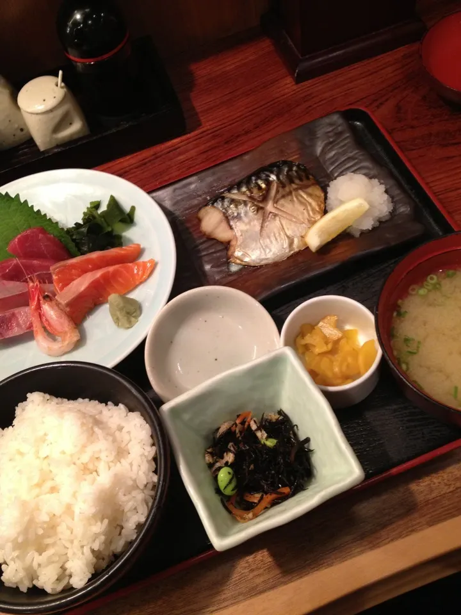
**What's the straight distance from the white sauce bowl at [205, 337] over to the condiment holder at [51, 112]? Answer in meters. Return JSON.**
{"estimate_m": 0.220}

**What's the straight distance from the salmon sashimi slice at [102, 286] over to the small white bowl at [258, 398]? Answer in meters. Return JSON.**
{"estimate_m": 0.152}

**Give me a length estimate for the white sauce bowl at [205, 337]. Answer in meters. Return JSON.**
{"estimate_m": 0.093}

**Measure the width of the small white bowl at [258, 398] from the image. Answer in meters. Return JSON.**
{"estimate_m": 0.101}

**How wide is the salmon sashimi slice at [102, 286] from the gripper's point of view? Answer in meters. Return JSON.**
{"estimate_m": 0.035}

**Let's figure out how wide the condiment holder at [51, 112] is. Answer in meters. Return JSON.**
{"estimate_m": 0.056}

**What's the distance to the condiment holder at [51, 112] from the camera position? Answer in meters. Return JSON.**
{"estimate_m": 0.557}

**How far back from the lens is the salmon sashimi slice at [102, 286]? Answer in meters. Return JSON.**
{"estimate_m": 0.519}

